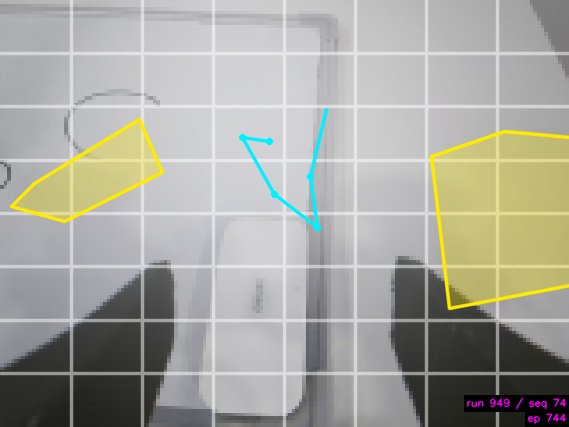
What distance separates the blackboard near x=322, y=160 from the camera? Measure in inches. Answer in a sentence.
Along the camera's viewing axis, the blackboard near x=322, y=160 is 15.5 inches out.

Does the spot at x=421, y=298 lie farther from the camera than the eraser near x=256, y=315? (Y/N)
N

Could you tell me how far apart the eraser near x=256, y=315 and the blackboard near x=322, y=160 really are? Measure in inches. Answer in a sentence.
Between the eraser near x=256, y=315 and the blackboard near x=322, y=160, the distance is 6.7 inches.

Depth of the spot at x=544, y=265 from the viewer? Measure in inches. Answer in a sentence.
By my estimate, the spot at x=544, y=265 is 13.3 inches from the camera.

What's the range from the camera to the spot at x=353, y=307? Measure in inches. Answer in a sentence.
From the lens, the spot at x=353, y=307 is about 12.5 inches away.

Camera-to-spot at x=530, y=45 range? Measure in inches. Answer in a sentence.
In this image, the depth of the spot at x=530, y=45 is roughly 19.6 inches.

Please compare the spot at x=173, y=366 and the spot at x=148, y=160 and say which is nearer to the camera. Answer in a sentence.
Between the spot at x=173, y=366 and the spot at x=148, y=160, the lens is nearest to the spot at x=173, y=366.

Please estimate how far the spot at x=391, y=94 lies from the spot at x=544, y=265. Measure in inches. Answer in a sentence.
The spot at x=391, y=94 and the spot at x=544, y=265 sit about 8.4 inches from each other.

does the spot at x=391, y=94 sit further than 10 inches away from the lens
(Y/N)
Y

